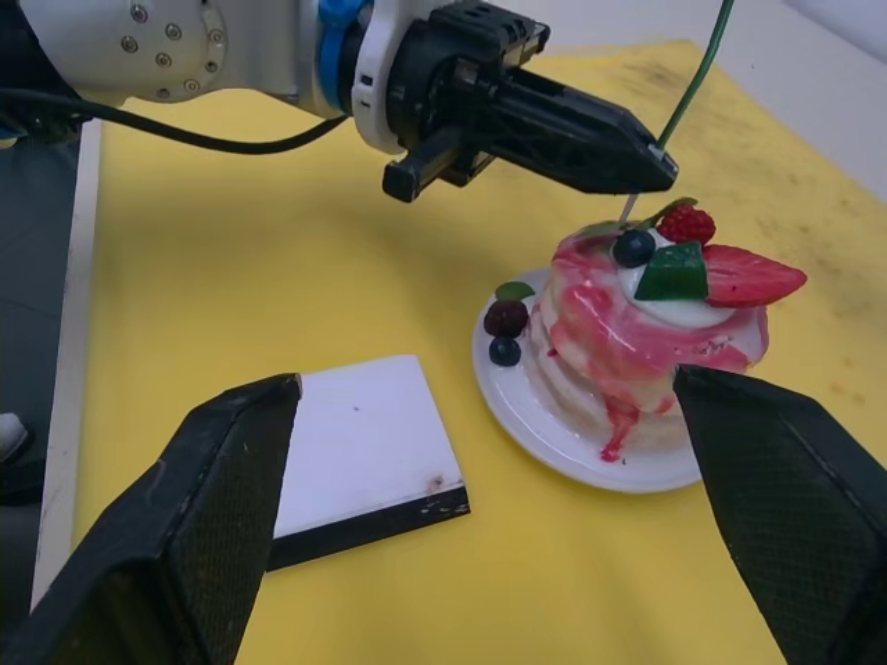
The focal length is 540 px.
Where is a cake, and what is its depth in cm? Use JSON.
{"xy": [642, 298], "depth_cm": 18.1}
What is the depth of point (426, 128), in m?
0.207
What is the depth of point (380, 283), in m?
0.283
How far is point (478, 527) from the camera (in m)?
0.211
